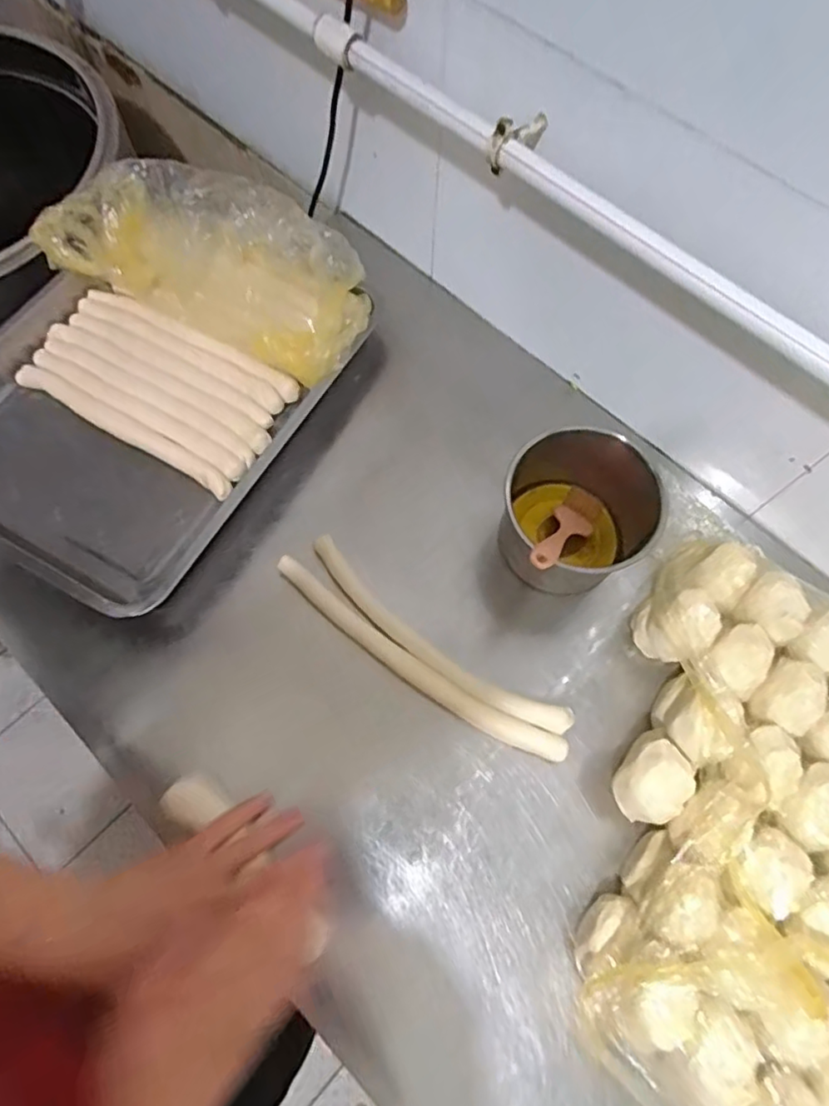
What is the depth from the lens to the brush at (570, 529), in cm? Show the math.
Edges: (583, 490), (539, 570)
Actual size across the view ≈ 8.1 cm
Size in the image = √((583 − 539)² + (570 − 490)²) = 91 px
Focal length ≈ 610 px
Distance from the camera = focal length × actual size / size in the image = 610 × 8.1 / 91 = 54.3 cm
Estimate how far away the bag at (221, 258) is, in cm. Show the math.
Edges: (79, 188), (367, 326)
Actual size across the view ≈ 34.2 cm
Size in the image = √((367 − 79)² + (326 − 188)²) = 319 px
Distance from the camera = focal length × actual size / size in the image = 610 × 34.2 / 319 = 65.4 cm
